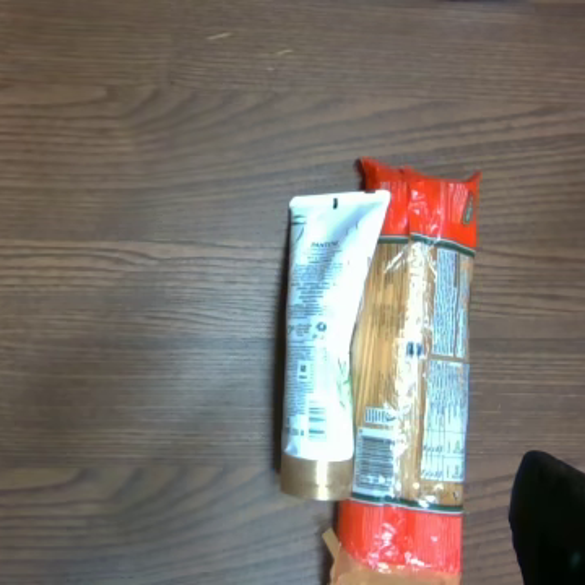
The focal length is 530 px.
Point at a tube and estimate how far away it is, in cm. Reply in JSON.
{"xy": [337, 220], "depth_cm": 37.3}
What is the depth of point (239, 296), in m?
0.393
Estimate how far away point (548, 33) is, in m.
0.445
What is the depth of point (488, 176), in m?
0.423
